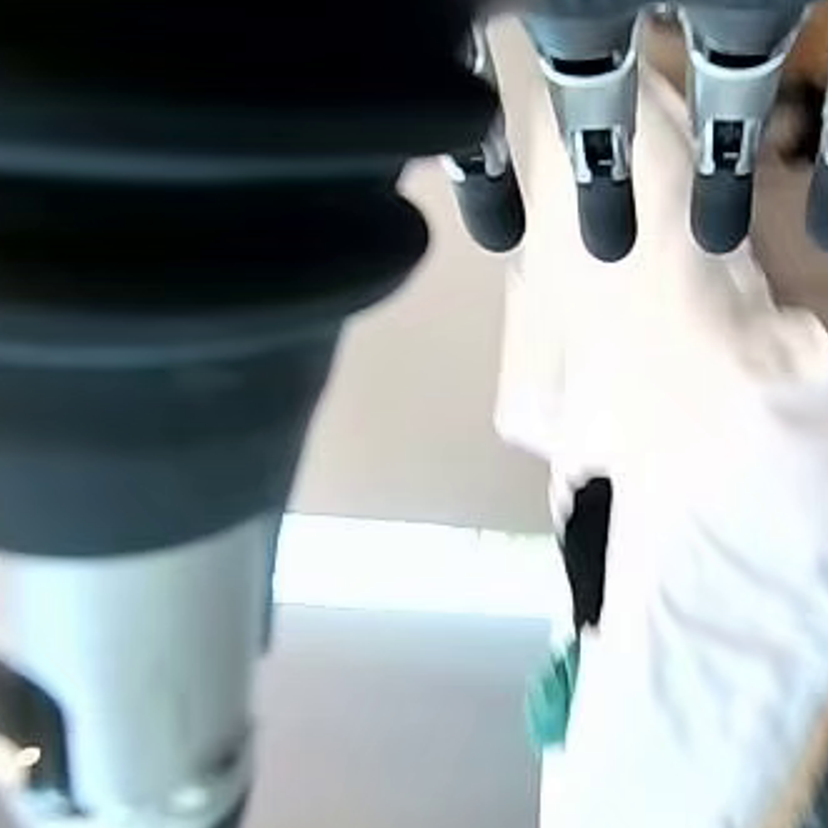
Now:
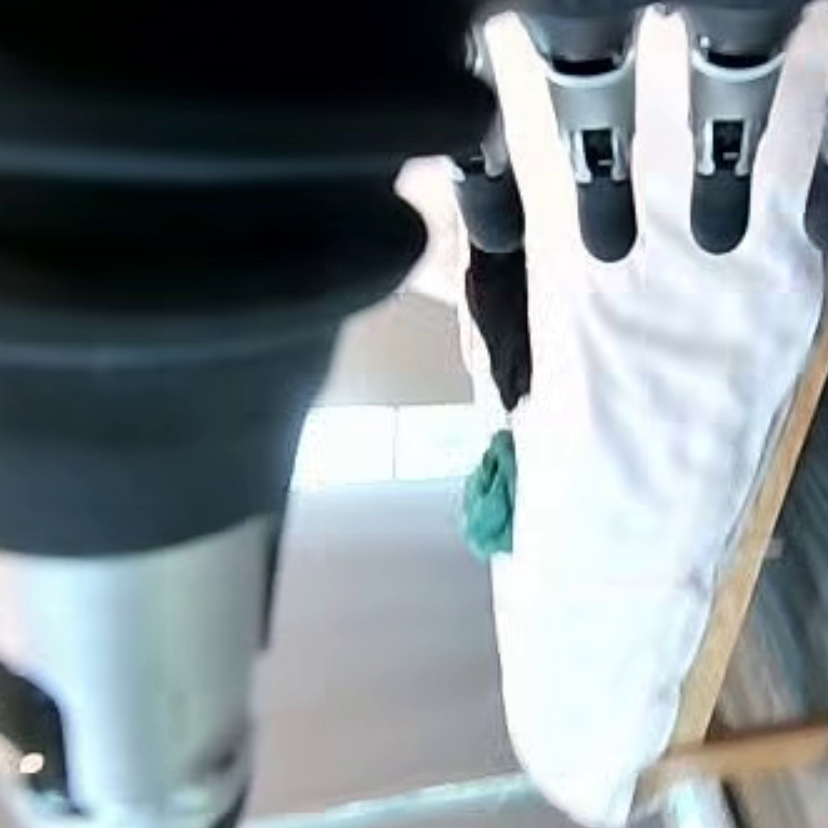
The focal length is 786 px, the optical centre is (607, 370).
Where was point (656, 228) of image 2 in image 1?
[729, 543]
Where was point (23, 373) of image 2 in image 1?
on the gripper
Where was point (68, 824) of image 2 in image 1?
on the gripper
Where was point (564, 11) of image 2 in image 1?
on the gripper
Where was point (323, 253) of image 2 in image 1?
on the gripper
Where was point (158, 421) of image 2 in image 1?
on the gripper
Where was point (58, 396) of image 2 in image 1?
on the gripper
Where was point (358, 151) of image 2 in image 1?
on the gripper
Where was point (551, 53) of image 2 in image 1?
on the gripper
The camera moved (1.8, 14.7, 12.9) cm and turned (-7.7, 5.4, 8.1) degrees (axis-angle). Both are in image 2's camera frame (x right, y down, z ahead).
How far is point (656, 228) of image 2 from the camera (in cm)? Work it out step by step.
Match in image 1: (729, 543)
Lens distortion: small
Corrected for the turn = (729, 543) rotated by (7.7, -5.4, -8.1) degrees = (668, 421)
Shift in y = 421 - 228 = 193 px
Pixels from centre = 421 - 370 = 51 px
Depth = (focal length * move down - pixels from centre * move ahead) / shift = (786 * 14.7 - 51 * 12.9) / 193 = (11554.2 - 657.9) / 193 = 10896.3 / 193 = 56.5 cm
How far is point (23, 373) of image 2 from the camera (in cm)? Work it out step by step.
Match in image 1: it moves with the camera, so can't triangulate
Depth ≈ 6.4 cm
